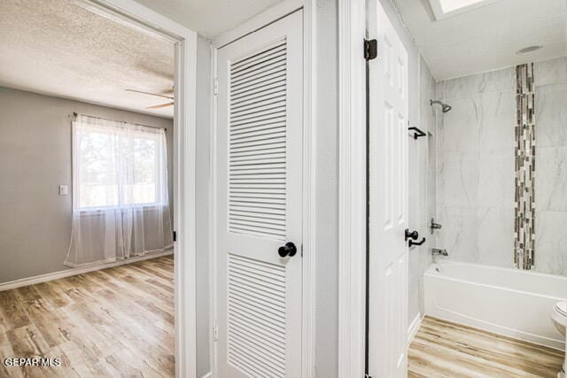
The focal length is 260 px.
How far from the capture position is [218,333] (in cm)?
162

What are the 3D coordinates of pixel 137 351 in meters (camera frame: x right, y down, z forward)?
(-1.13, 1.26, 2.04)

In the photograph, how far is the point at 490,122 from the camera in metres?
2.70

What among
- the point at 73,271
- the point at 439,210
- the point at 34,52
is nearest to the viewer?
the point at 34,52

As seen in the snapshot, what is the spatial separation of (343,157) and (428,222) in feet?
6.56

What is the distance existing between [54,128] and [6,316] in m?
2.32

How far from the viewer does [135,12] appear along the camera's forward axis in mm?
1324

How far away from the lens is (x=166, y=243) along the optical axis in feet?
15.5

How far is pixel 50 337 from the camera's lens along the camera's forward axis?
7.27ft

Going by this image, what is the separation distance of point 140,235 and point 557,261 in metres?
5.24

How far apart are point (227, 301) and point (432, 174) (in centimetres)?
242

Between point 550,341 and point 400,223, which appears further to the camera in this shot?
point 550,341

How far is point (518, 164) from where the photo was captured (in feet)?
8.41

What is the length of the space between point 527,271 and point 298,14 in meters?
3.07

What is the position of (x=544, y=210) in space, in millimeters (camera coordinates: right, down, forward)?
(2436, 198, 2451)

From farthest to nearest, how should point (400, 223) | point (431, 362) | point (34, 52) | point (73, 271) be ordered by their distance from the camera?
1. point (73, 271)
2. point (34, 52)
3. point (431, 362)
4. point (400, 223)

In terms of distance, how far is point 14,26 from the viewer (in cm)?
192

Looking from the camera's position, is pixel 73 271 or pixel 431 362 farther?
pixel 73 271

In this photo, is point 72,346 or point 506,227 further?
point 506,227

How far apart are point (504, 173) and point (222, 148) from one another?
2800 mm

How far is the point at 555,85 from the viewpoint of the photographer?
2416 millimetres

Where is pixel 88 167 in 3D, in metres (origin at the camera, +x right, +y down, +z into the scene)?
(-2.83, -0.31, 3.80)

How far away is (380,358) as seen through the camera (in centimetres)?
115
